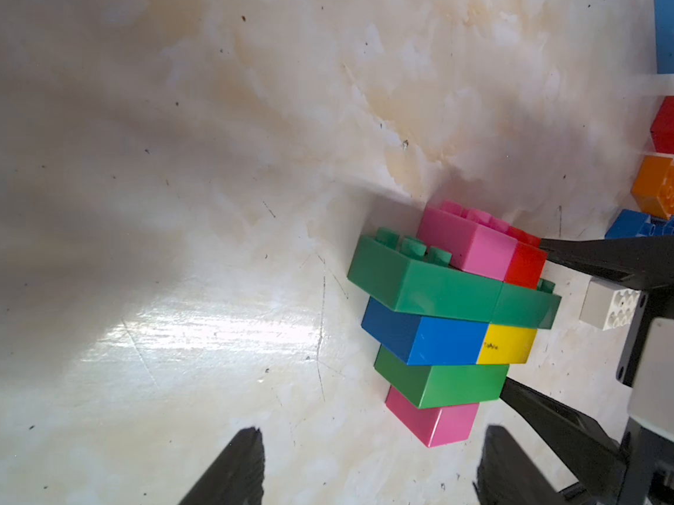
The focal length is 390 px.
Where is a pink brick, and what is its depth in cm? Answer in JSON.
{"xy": [439, 426], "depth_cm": 18.0}
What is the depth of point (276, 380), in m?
0.16
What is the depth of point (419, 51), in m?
0.16
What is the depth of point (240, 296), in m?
0.14
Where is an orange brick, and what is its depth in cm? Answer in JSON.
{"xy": [658, 189], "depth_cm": 30.8}
